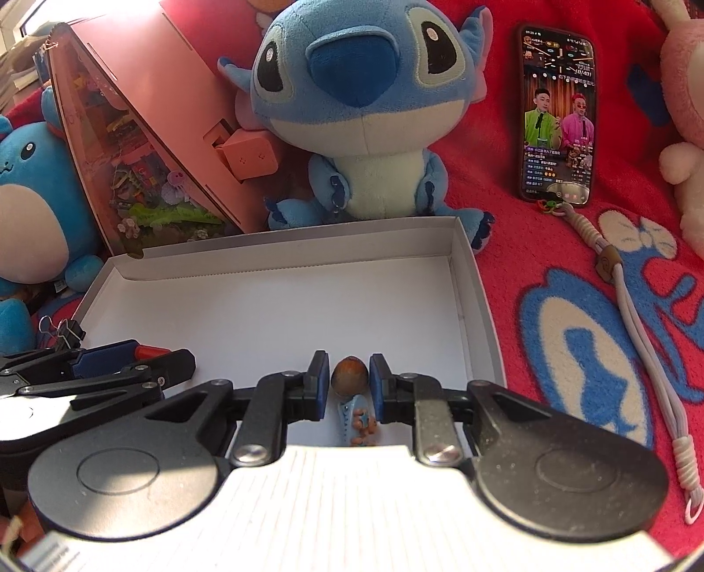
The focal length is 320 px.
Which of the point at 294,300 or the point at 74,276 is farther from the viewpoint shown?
the point at 74,276

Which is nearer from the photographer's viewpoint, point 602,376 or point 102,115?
point 602,376

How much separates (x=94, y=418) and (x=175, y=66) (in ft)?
0.806

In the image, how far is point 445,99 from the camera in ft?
0.529

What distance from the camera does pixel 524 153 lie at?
238mm

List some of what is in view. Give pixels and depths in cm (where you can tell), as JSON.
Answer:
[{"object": "strap", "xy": [633, 335]}, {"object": "phone", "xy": [556, 119], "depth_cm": 21.5}]

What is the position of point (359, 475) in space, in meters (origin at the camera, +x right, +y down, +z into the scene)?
(0.002, 0.035, 0.051)

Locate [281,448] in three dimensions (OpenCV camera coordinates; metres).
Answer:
(-0.014, 0.035, 0.061)

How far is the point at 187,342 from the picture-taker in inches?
8.03

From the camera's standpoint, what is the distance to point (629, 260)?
18.3 cm

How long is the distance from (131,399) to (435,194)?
19.8 centimetres

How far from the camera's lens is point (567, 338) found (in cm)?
16.0

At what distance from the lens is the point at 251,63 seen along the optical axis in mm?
226

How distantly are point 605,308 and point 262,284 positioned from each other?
0.239 metres

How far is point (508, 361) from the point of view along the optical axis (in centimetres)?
16.1

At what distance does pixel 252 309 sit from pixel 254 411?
148 mm

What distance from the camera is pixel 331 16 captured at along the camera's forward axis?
12.9cm

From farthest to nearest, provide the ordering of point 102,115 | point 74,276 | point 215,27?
point 74,276 > point 215,27 > point 102,115
